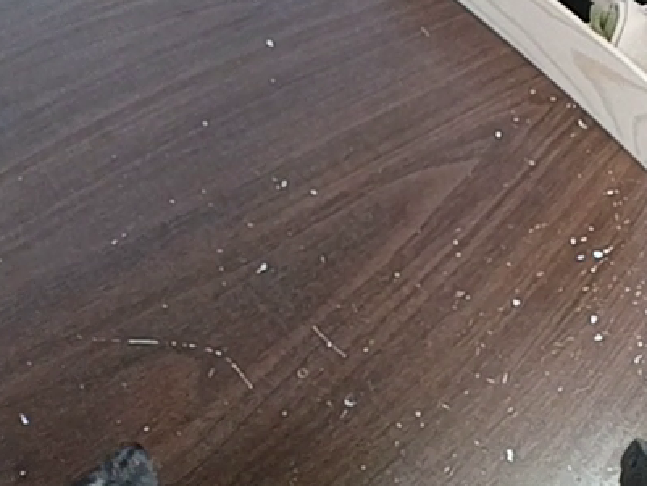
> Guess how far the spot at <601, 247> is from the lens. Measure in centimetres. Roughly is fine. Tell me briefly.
Somewhere near 26 centimeters.
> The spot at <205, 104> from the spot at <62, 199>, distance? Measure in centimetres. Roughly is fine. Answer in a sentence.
I get 9 centimeters.
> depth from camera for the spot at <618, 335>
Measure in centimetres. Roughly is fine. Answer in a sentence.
The depth is 23 centimeters.
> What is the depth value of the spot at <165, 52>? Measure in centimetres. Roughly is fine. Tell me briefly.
Somewhere near 31 centimeters.
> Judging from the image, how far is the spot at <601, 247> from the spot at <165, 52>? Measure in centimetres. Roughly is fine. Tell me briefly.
Estimated: 28 centimeters.
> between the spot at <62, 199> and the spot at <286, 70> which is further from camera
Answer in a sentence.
The more distant is the spot at <286, 70>.
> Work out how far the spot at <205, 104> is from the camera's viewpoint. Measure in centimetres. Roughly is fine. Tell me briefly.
Looks like 29 centimeters.
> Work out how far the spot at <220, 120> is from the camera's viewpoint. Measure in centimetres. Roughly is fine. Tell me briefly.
Close to 28 centimeters.
